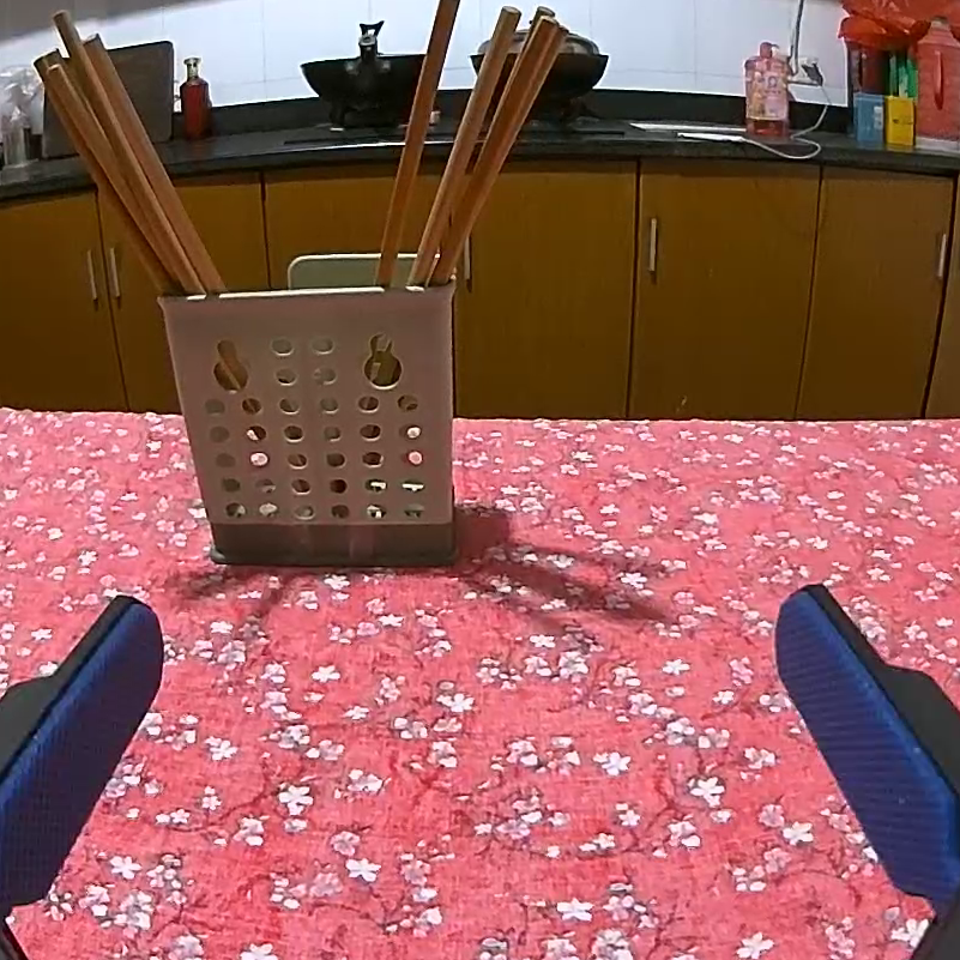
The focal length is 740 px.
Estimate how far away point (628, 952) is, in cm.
17.1
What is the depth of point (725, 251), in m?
1.504
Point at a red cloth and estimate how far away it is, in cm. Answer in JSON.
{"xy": [495, 858], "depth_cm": 20.8}
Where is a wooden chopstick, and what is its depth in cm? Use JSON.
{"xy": [442, 199], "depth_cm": 29.2}
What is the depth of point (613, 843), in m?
0.211
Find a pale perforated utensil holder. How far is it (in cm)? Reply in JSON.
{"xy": [315, 399], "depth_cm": 33.3}
